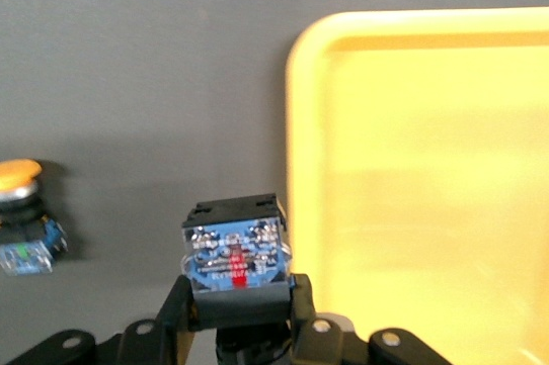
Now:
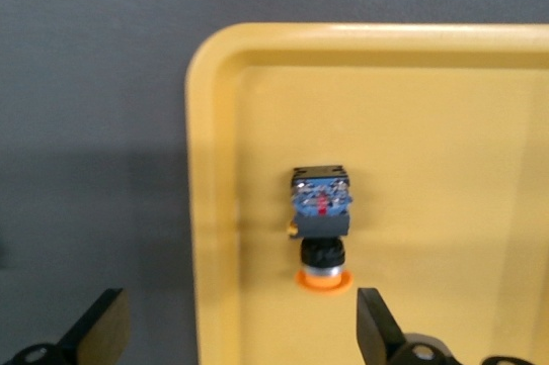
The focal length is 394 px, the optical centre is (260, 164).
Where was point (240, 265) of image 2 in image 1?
[320, 237]
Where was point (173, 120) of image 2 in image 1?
[258, 106]
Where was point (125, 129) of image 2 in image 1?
[210, 117]
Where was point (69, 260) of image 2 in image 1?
[153, 246]
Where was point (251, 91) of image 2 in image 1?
[334, 75]
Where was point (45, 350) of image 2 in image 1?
on the gripper
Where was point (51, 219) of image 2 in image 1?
[135, 209]
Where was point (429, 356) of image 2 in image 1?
on the gripper
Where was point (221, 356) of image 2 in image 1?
hidden
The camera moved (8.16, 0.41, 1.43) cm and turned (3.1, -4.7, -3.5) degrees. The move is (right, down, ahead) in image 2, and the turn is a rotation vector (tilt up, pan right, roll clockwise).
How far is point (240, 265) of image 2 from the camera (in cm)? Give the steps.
In image 1: (320, 237)
Lens distortion: small
Without the rotation = (320, 237) rotated by (-3.1, 4.7, 3.5) degrees = (349, 265)
Disparity in x = 349 - 240 = 109 px
Pixels from centre = 349 - 260 = 89 px
Depth = (focal length × move right - pixels from centre × move ahead) / disparity = (394 × 8.16 - 89 × 1.43) / 109 = (3215.04 - 127.27) / 109 = 3087.77 / 109 = 28.3 cm
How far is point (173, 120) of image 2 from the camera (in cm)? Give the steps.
In image 1: (258, 106)
Lens distortion: small
Without the rotation = (258, 106) rotated by (-3.1, 4.7, 3.5) degrees = (293, 128)
Disparity in x = 293 - 173 = 120 px
Pixels from centre = 293 - 260 = 33 px
Depth = (focal length × move right - pixels from centre × move ahead) / disparity = (394 × 8.16 - 33 × 1.43) / 120 = (3215.04 - 47.19) / 120 = 3167.85 / 120 = 26.4 cm
